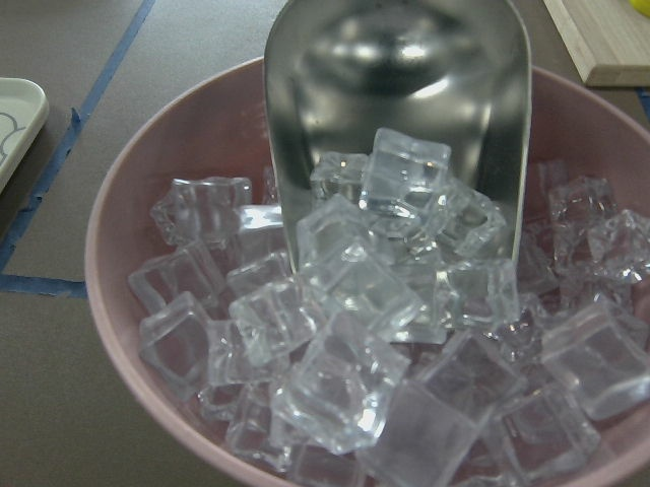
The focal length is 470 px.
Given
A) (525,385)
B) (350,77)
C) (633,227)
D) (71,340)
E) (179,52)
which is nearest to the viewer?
(525,385)

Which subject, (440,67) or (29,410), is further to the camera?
(29,410)

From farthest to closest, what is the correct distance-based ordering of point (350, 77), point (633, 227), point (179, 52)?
1. point (179, 52)
2. point (350, 77)
3. point (633, 227)

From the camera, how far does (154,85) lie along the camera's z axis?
0.347m

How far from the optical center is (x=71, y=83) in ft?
1.141

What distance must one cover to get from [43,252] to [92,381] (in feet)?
0.289

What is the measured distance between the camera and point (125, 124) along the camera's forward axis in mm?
323

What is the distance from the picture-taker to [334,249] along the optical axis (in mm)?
160

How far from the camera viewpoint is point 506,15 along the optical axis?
0.178m

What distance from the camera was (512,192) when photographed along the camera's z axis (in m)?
0.175

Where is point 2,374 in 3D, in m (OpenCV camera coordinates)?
(-0.155, 0.062, 0.225)

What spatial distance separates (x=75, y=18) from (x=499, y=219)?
0.399 meters

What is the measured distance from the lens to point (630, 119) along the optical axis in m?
0.179

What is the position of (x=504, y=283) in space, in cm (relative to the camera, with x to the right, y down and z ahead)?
(6.1, 1.3, 16.1)

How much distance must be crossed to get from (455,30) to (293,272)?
4.51 inches

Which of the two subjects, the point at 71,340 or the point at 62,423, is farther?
the point at 71,340

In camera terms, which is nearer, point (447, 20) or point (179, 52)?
point (447, 20)

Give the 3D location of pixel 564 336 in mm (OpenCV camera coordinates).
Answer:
(79, 30, 157)

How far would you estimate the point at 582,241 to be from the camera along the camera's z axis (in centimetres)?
19.5

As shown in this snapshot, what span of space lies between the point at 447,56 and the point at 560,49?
0.246 meters

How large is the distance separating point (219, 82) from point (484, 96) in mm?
111

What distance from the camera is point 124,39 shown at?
1.247ft

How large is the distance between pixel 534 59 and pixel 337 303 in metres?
0.317
